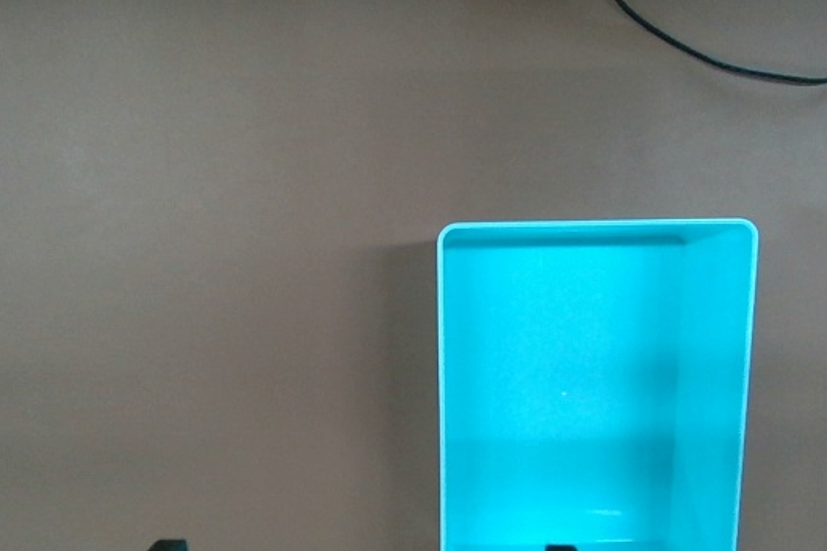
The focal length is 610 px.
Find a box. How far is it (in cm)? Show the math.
Pixel: (721, 412)
Endpoints: (439, 419), (746, 417)
Apparent size = √((746 - 439)² + (419 - 417)²) = 307 px
Real size ≈ 25.7 cm
Depth = focal length · real size / apparent size = 610 · 25.7 / 307 = 51.1 cm
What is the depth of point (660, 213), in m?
0.546
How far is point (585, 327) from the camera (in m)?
0.561
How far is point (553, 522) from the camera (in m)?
0.589
